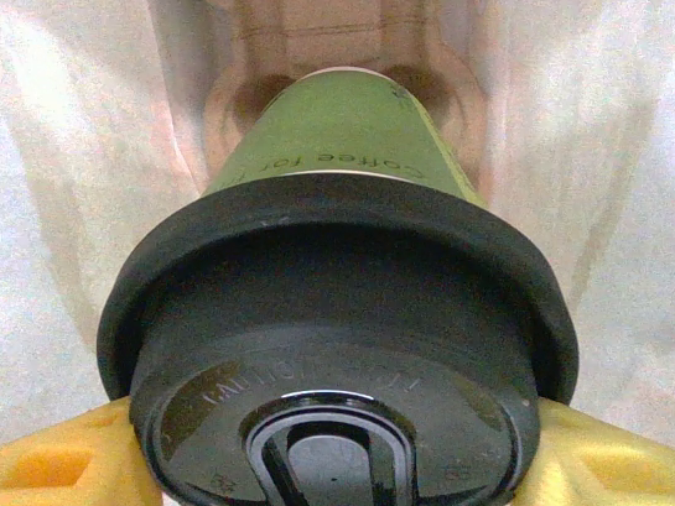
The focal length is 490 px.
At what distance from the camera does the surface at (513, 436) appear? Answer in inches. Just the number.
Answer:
2.8
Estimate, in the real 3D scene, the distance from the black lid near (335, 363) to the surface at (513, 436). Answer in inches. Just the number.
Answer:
1.2
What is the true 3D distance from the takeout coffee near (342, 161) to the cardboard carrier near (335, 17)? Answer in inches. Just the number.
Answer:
4.1
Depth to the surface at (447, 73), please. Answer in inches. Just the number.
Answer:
7.1
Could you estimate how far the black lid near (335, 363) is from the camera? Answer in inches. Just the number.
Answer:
2.5
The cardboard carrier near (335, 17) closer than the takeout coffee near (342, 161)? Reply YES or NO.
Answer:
NO.
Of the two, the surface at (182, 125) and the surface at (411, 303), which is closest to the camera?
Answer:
surface at (411, 303)
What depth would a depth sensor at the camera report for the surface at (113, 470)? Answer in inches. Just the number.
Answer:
2.9
